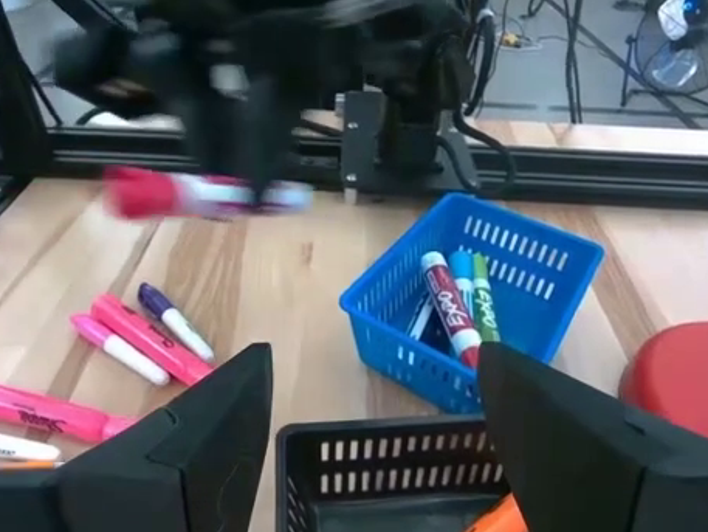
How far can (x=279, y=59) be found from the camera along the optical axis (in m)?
0.210

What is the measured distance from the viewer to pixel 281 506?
0.654ft

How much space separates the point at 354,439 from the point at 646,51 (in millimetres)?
3373

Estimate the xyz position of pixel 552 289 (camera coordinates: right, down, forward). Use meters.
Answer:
(0.139, 0.016, 0.360)

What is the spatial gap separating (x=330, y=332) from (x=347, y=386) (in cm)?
4.6

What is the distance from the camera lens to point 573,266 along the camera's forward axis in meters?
0.345

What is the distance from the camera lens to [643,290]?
394mm

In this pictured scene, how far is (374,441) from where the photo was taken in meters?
0.233

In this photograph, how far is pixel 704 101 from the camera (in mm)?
2906

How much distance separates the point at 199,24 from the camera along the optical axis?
216mm

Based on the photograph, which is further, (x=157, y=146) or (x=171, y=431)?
(x=157, y=146)

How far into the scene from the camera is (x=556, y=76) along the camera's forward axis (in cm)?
314.1

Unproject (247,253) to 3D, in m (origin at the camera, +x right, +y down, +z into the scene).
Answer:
(-0.086, -0.010, 0.399)

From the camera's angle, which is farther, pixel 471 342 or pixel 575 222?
pixel 575 222

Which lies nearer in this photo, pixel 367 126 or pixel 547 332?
pixel 547 332

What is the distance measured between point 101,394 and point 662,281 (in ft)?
1.357

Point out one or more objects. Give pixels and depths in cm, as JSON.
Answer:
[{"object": "blue tray", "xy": [473, 320], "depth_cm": 32.5}]

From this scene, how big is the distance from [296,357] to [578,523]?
262 millimetres
